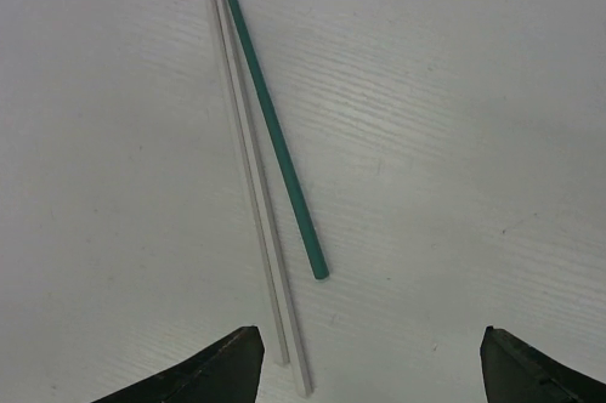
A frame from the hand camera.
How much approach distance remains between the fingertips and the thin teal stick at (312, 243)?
About 9.1 centimetres
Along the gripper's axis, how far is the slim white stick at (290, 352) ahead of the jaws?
About 5.1 centimetres
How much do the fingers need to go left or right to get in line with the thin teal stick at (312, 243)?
3.0 centimetres left
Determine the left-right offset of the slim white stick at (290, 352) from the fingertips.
4.1 centimetres left
